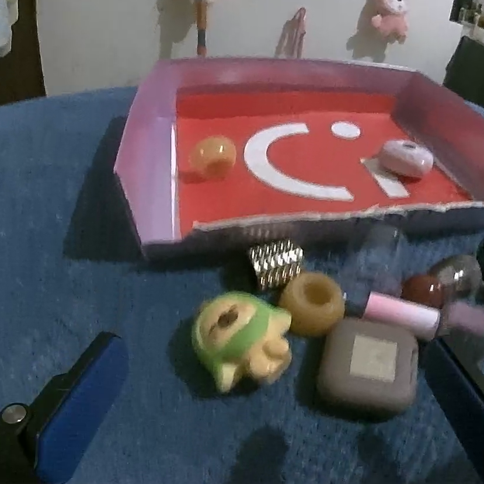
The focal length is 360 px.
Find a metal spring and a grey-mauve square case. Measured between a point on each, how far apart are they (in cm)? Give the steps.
Metal spring: at (275, 263), depth ≈ 19.9 cm
Grey-mauve square case: at (368, 367), depth ≈ 15.8 cm
Gap across the image ≈ 6.4 cm
Depth gap = 19.9 - 15.8 = 4.1 cm
Distance = √(gap across the image² + depth gap²) = √(6.4² + 4.1²) = 7.6 cm
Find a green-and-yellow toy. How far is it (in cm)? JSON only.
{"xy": [239, 341], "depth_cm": 15.0}
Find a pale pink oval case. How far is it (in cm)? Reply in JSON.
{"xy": [406, 157], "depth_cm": 30.3}
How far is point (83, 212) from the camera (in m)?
0.246
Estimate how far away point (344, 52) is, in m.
1.371
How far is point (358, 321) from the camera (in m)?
0.178
